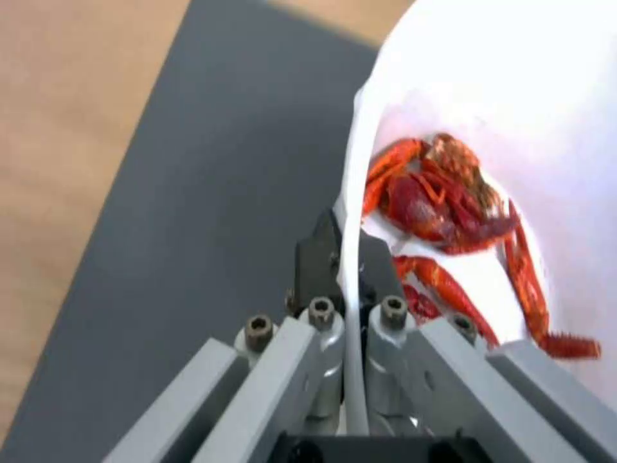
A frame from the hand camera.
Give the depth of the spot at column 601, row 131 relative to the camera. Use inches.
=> around 7.3 inches
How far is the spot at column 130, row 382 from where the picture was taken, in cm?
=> around 18.2 centimetres
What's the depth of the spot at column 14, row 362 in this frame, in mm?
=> around 175 millimetres
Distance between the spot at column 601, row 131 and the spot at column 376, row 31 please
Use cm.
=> around 21.0 centimetres
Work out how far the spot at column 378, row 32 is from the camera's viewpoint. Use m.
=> around 0.327 metres
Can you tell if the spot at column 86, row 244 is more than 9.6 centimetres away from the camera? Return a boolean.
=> true
